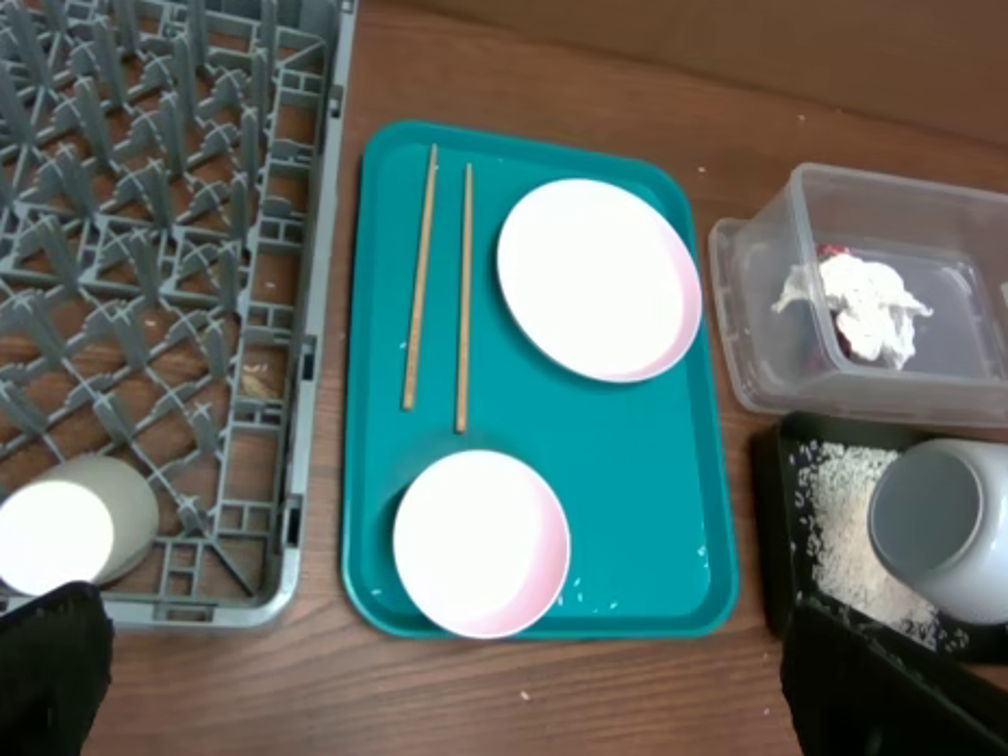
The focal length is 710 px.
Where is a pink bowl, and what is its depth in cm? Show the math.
Pixel: (479, 522)
Opposite edges: (417, 480), (546, 609)
Size in the image = sqrt((546 - 417)**2 + (609 - 480)**2) = 182 px
Actual size ~ 11.8 cm
Distance from the camera = focal length * actual size / size in the image = 710 * 11.8 / 182 = 46.0 cm
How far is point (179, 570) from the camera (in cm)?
43.5
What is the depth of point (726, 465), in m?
0.58
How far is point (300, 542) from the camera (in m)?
0.38
